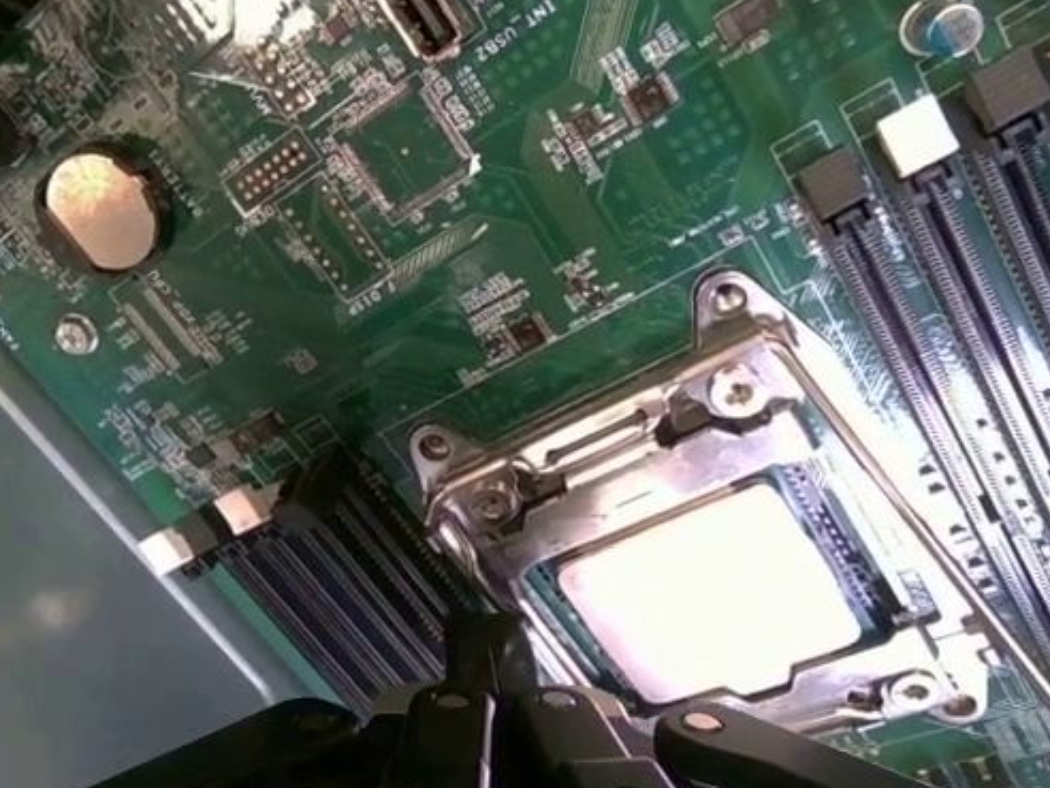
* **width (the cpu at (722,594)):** 4 centimetres
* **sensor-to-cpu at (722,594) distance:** 15 centimetres
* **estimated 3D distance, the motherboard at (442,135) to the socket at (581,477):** 6 centimetres
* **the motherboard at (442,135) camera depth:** 13 centimetres
